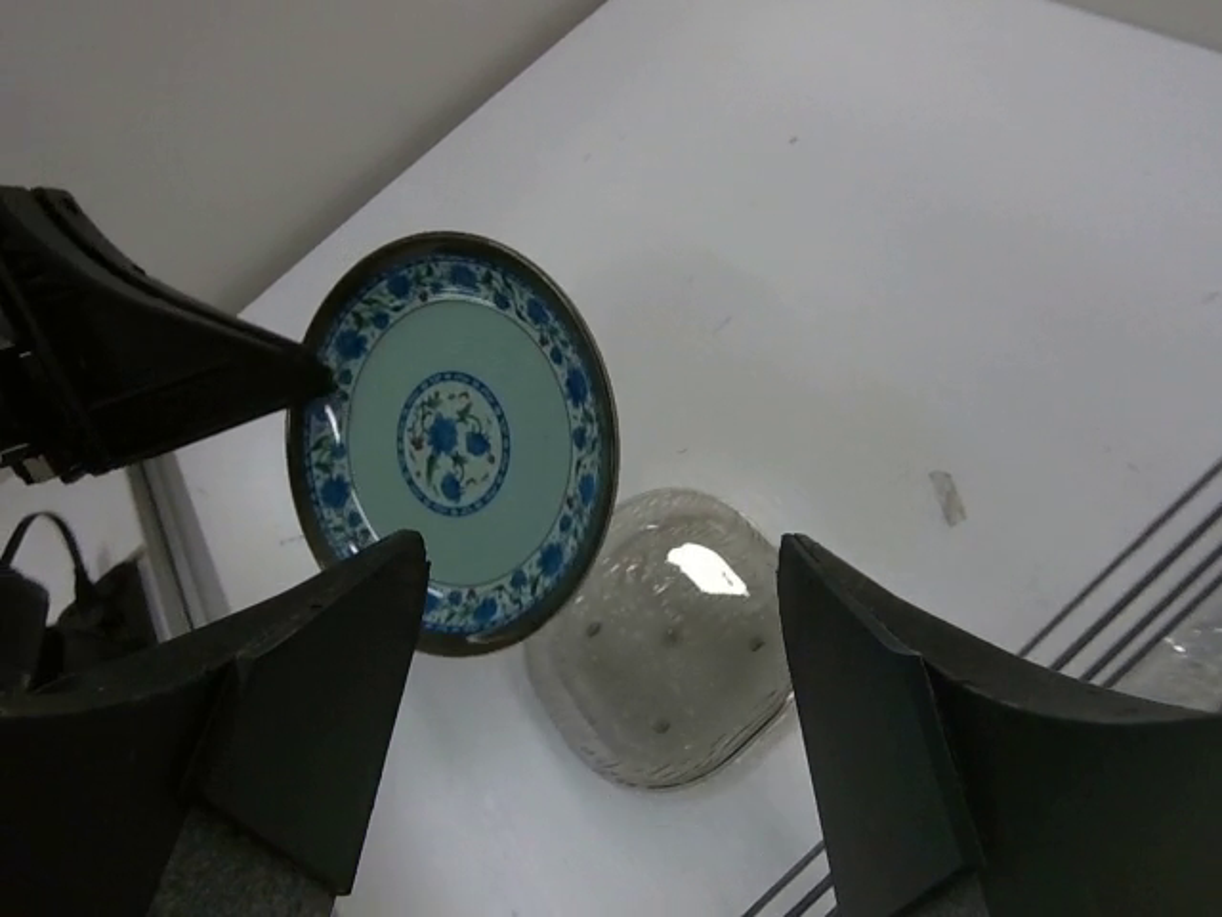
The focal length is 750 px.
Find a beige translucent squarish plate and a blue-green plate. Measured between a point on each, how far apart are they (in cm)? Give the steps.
Beige translucent squarish plate: at (659, 673), depth ≈ 38.7 cm
Blue-green plate: at (464, 430), depth ≈ 27.8 cm
Offset across the image ≈ 14.4 cm
Depth offset = 38.7 - 27.8 = 10.9 cm
Total distance = √(offset across the image² + depth offset²) = √(14.4² + 10.9²) = 18.1 cm
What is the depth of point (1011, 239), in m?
0.43
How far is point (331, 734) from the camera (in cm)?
10.4
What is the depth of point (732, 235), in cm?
50.3
